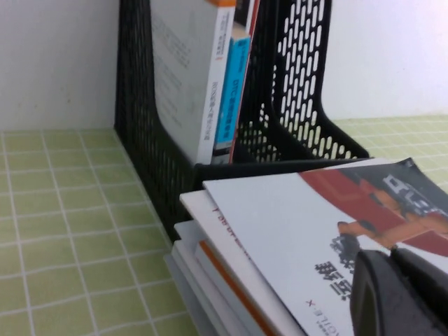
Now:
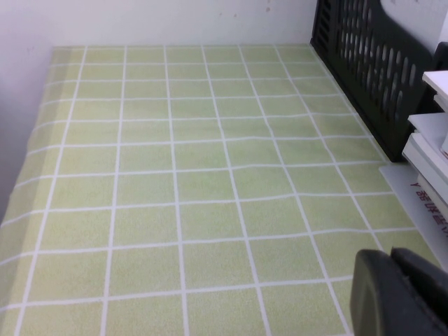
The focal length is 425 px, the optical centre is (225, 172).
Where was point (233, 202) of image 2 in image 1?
[24, 311]
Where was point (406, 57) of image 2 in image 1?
[178, 167]
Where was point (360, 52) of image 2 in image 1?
[149, 150]
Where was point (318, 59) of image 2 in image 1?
[119, 145]
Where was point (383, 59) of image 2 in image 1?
[164, 163]
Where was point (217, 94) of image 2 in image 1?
[15, 188]
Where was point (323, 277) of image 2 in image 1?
out of view
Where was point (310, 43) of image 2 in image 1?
[113, 128]
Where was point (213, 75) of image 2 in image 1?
[13, 167]
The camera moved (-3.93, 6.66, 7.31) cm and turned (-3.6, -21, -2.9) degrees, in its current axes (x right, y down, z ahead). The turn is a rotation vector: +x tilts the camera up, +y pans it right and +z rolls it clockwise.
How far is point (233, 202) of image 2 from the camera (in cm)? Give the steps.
Same point in image 1: (24, 311)
Lens distortion: small
Without the rotation = (24, 311) rotated by (3.6, 21, 2.9) degrees = (189, 265)
Parallax in y = 265 - 202 = 63 px
Pixels from centre = 265 - 172 = 93 px
Depth = (focal length × move down - pixels from centre × move ahead) / parallax = (425 × 6.66 - 93 × 7.31) / 63 = (2830.5 - 679.83) / 63 = 2150.67 / 63 = 34.1 cm
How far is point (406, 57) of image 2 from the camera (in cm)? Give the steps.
Same point in image 1: (178, 167)
Lens distortion: small
Without the rotation = (178, 167) rotated by (3.6, 21, 2.9) degrees = (338, 141)
Parallax in y = 141 - 57 = 84 px
Pixels from centre = 141 - 172 = -31 px
Depth = (focal length × move down - pixels from centre × move ahead) / parallax = (425 × 6.66 - (-31) × 7.31) / 84 = (2830.5 - (-226.61)) / 84 = 3057.11 / 84 = 36.4 cm
